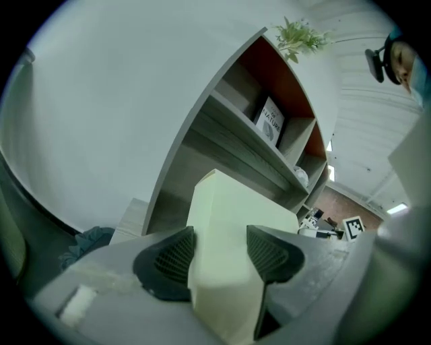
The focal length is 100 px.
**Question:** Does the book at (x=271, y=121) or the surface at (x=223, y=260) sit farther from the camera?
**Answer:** The book at (x=271, y=121)

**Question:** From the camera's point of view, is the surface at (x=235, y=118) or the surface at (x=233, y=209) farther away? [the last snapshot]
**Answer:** The surface at (x=235, y=118)

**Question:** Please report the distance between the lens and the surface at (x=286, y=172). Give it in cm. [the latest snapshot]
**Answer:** 33.3 centimeters

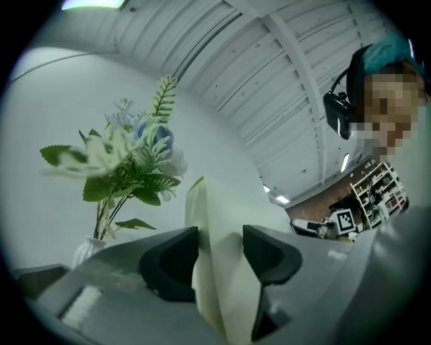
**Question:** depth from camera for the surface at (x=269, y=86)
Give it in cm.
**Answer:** 101.3 centimeters

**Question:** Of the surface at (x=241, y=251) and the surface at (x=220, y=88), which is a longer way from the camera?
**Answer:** The surface at (x=220, y=88)

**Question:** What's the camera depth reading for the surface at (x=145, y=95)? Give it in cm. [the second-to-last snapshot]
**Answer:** 19.1 centimeters

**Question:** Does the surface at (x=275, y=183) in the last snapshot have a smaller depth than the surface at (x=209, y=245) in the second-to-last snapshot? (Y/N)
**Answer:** N

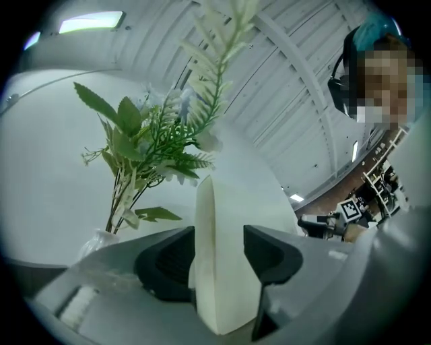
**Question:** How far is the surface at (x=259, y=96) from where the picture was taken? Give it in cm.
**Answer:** 115.8 centimeters

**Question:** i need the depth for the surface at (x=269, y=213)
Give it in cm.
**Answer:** 41.5 centimeters

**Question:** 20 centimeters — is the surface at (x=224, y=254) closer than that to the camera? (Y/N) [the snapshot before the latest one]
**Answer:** Y

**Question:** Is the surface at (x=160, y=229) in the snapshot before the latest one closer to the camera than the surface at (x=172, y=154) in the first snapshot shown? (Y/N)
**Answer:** N

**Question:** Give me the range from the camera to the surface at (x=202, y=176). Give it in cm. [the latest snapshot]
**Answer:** 32.2 centimeters

